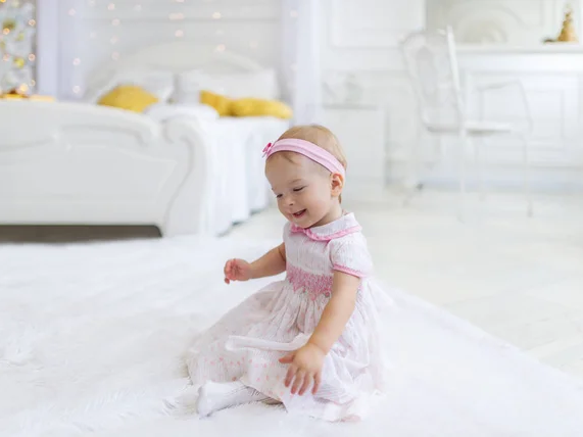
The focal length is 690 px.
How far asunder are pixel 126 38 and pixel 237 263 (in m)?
4.18

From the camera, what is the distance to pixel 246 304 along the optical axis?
1.37 m

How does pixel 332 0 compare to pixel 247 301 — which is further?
pixel 332 0

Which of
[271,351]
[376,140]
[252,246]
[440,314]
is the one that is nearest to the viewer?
[271,351]

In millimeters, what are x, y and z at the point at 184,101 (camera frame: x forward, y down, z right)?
(4333, -730, -669)

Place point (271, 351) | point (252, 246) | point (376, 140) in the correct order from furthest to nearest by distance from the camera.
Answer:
point (376, 140)
point (252, 246)
point (271, 351)

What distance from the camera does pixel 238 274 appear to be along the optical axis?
4.55ft

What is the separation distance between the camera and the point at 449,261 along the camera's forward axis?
2.62 m

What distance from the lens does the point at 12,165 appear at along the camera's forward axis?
2812mm

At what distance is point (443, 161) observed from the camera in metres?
5.09

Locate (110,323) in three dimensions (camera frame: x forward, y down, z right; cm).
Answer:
(166, 25, -43)

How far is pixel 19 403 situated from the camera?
1175 millimetres

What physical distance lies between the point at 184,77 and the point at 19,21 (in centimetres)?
136

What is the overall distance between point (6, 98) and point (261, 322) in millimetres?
2208

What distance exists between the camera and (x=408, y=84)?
4870 millimetres

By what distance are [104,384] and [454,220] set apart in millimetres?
2757

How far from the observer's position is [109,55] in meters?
5.18

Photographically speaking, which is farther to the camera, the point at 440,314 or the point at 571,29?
the point at 571,29

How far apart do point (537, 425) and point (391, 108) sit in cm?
398

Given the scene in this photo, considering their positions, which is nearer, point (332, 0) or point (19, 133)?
point (19, 133)

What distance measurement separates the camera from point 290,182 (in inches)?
46.3

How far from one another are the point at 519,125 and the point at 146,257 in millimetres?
3387

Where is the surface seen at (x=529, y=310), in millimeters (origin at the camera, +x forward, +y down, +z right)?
(1932, 257, 661)
